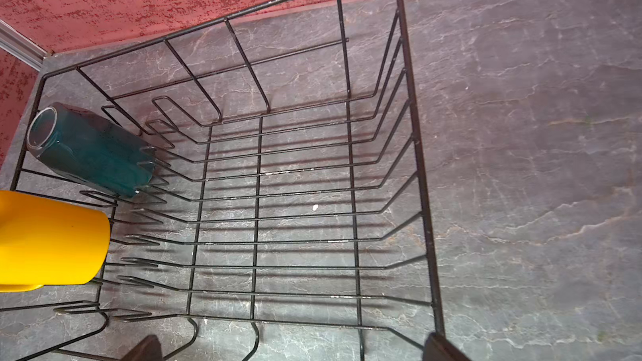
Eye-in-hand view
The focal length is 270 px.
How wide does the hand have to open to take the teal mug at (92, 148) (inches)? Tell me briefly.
About 3.0 inches across.
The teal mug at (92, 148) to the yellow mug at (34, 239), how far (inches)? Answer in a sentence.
That's roughly 4.1 inches.
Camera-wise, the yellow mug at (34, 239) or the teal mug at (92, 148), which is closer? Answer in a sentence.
That would be the yellow mug.
